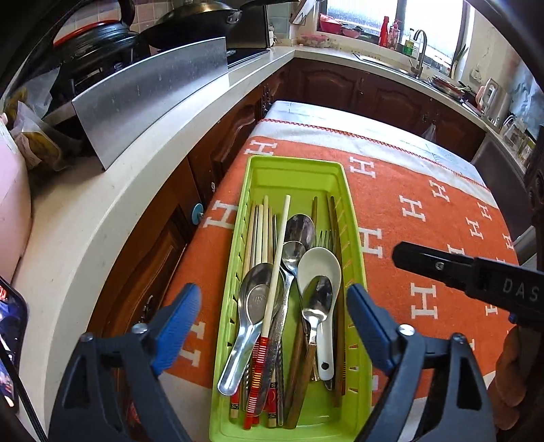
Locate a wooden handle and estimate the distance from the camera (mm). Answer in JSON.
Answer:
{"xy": [306, 367], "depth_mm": 150}

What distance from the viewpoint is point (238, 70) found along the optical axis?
1.188ft

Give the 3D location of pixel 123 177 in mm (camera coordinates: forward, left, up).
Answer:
(155, 137, 50)

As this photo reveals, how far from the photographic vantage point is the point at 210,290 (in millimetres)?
199

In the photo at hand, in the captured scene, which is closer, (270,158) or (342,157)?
(270,158)

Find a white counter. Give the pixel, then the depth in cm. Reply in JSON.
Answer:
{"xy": [102, 221], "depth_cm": 12.8}

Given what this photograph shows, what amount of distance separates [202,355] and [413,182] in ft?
1.338

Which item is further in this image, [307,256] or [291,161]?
[291,161]

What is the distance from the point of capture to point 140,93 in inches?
6.64

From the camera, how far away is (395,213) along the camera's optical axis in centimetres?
26.4

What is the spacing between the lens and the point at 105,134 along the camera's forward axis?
0.146 meters

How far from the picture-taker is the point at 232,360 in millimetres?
141

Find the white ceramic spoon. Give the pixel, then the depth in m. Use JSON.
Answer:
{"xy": [320, 262], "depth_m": 0.186}

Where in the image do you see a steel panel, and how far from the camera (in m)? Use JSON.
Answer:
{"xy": [150, 99], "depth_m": 0.188}

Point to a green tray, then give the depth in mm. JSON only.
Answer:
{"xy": [354, 238], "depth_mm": 190}

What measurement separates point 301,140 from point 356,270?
266mm

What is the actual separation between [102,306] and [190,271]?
0.361ft

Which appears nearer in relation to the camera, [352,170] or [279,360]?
[279,360]

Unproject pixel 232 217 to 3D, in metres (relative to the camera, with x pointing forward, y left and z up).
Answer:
(0.249, 0.046, 0.016)

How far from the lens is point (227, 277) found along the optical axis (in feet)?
0.523

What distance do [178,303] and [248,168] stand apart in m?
0.180

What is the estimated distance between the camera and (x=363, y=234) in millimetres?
243
